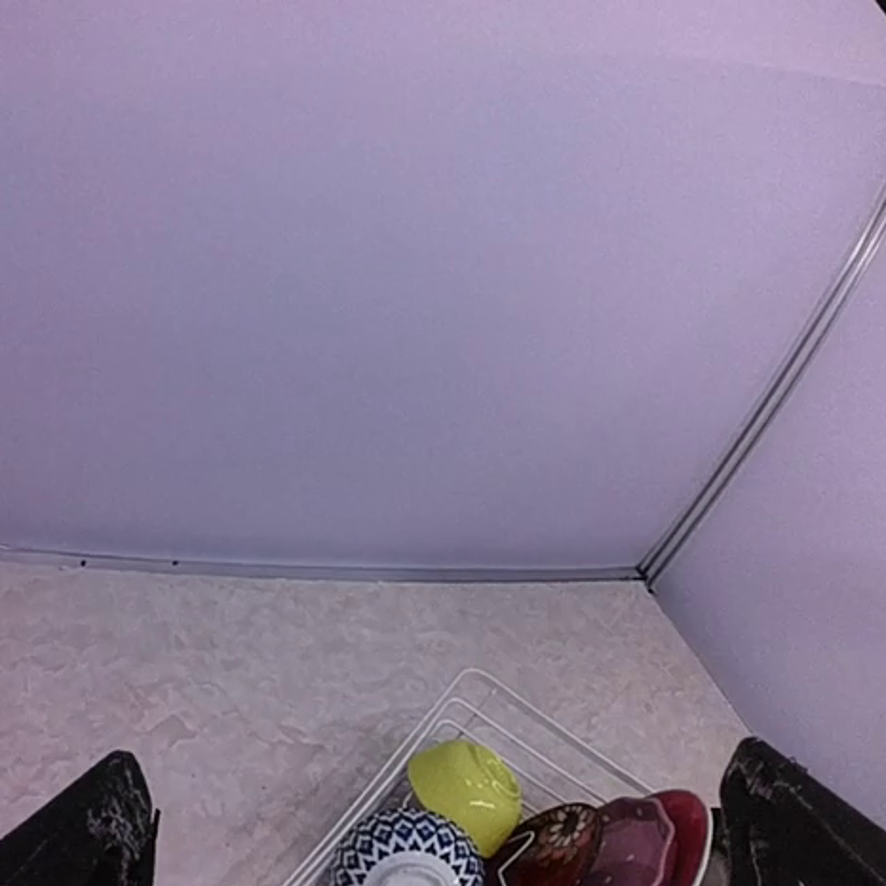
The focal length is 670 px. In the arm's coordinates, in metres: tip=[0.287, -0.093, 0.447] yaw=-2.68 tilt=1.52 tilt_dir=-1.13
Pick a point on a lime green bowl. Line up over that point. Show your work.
Lime green bowl: pixel (459, 780)
Where the gripper would land: below the image
Error right in the image ≈ 0.165 m
Error up in the image ≈ 0.240 m
Image right, in the arm's axes = (cos(yaw), sin(yaw)) = (cos(-2.68), sin(-2.68)) = (-0.895, -0.445)
Image up, in the arm's axes = (-sin(yaw), cos(yaw)) = (0.445, -0.895)
Move = error right × image right + error up × image up = 0.165 × (-0.895, -0.445) + 0.240 × (0.445, -0.895) = (-0.041, -0.288) m
Target = tip + move = (0.287, -0.093) + (-0.041, -0.288) = (0.246, -0.381) m
Distance to move = √((-0.041)² + (-0.288)²) = 0.291 m
Lined up before the move (within 0.02 m)? 0.291 ≥ 0.02, so no
